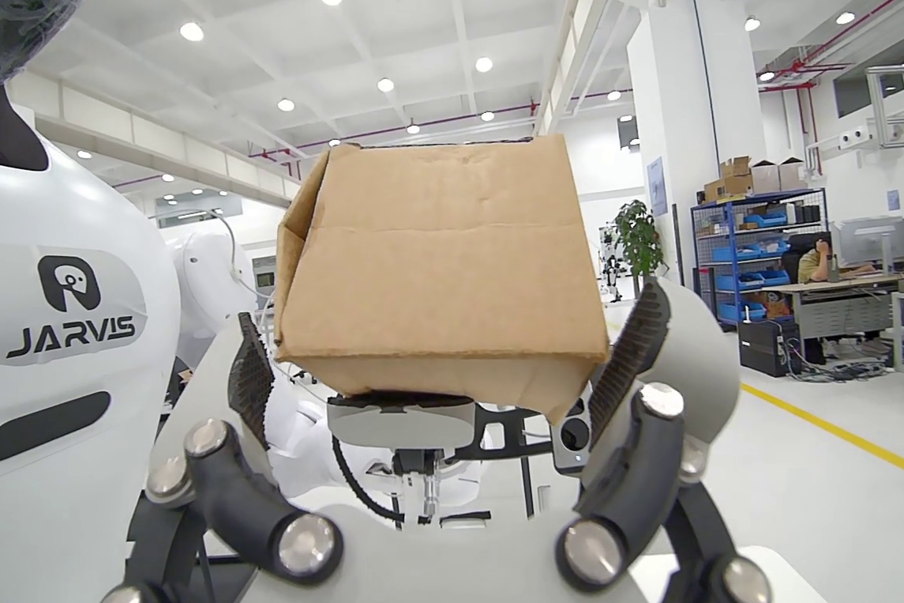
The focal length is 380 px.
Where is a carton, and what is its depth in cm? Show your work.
Location: (432, 269)
Edge pixels: (276, 291), (595, 278)
Size in the image = √((595 − 276)² + (291 − 278)²) = 319 px
True size ≈ 8.2 cm
Depth = focal length × true size ÷ size in the image = 380 × 8.2 ÷ 319 = 9.8 cm
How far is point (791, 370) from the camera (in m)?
3.07
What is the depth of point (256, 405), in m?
0.10
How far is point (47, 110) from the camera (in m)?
3.88
